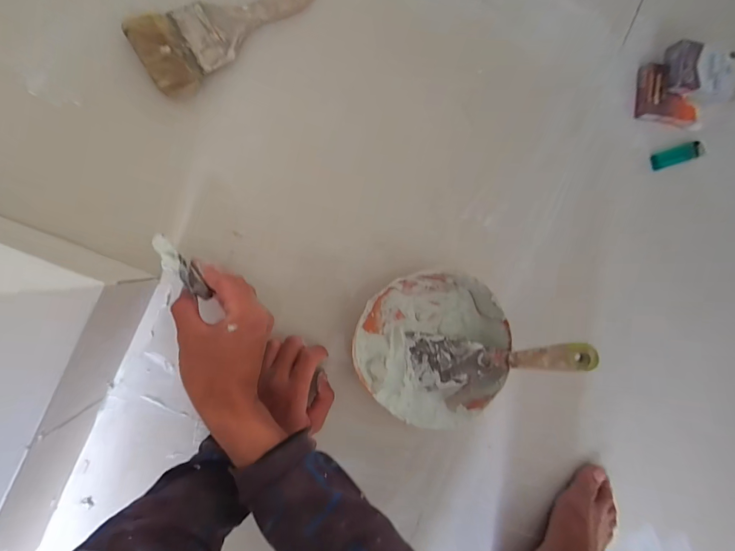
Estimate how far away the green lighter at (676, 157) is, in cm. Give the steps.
Edge pixels: (650, 164), (703, 146)
Real size parallel to the image plane ≈ 7.6 cm
Size in pixels = sqrt((703 - 650)^2 + (164 - 146)^2) = 56 px
Focal length ≈ 330 px
Depth = focal length * real size / size in pixels = 330 * 7.6 / 56 = 44.8 cm
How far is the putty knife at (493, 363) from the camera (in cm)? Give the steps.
Edge pixels: (409, 354), (597, 365)
Real size parallel to the image plane ≈ 21.2 cm
Size in pixels = sqrt((597 - 409)^2 + (365 - 354)^2) = 188 px
Depth = focal length * real size / size in pixels = 330 * 21.2 / 188 = 37.2 cm
